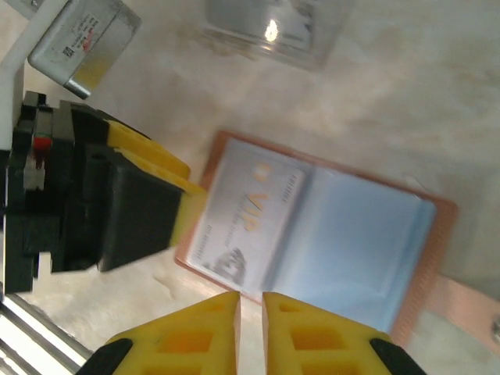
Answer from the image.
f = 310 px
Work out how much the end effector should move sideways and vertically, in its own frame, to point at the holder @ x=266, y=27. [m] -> Right 0.011 metres / up 0.082 metres.
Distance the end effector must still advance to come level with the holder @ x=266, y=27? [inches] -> 6.6 inches.
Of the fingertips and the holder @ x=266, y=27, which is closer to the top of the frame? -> The holder @ x=266, y=27.
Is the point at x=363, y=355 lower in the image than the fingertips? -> Yes.
